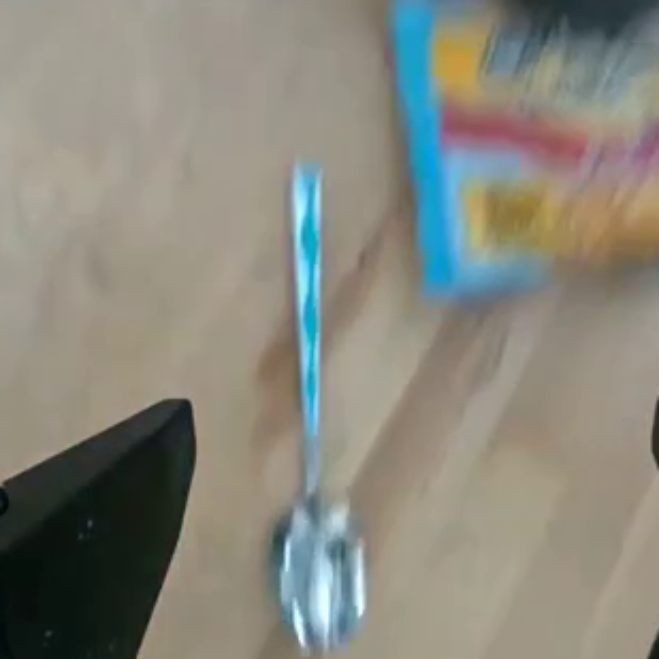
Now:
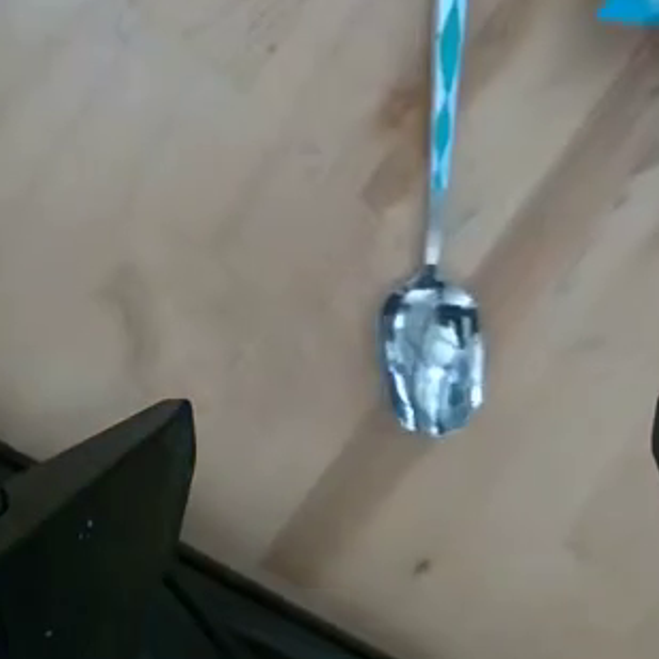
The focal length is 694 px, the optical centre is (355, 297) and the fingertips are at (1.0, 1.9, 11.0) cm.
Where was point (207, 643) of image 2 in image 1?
out of view
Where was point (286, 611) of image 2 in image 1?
out of view
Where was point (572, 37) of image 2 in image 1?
[399, 306]
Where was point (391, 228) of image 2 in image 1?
[273, 466]
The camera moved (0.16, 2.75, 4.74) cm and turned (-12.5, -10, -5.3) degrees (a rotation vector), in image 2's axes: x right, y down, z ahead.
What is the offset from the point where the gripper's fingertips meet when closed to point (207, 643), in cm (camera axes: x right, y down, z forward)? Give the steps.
Same point in image 1: out of view, so can't triangulate
Depth by eye: about 18.7 cm
Right of the camera = (x - centre x) * depth / focal length = (207 - 355) * 18.7 / 694 = -4.0 cm
Down from the camera = (y - centre y) * depth / focal length = (643 - 297) * 18.7 / 694 = 9.3 cm
Offset = (right, down, depth) - fingertips = (-4.0, 9.3, 18.7) - (1.0, 1.9, 11.0) = (-5.0, 7.4, 7.7) cm
Between the fingers? no
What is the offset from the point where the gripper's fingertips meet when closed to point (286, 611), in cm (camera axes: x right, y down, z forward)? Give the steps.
Same point in image 1: out of view, so can't triangulate
Depth by eye: about 23.1 cm
Right of the camera = (x - centre x) * depth / focal length = (286 - 355) * 23.1 / 694 = -2.3 cm
Down from the camera = (y - centre y) * depth / focal length = (611 - 297) * 23.1 / 694 = 10.5 cm
Offset = (right, down, depth) - fingertips = (-2.3, 10.5, 23.1) - (1.0, 1.9, 11.0) = (-3.3, 8.6, 12.1) cm
Between the fingers? no
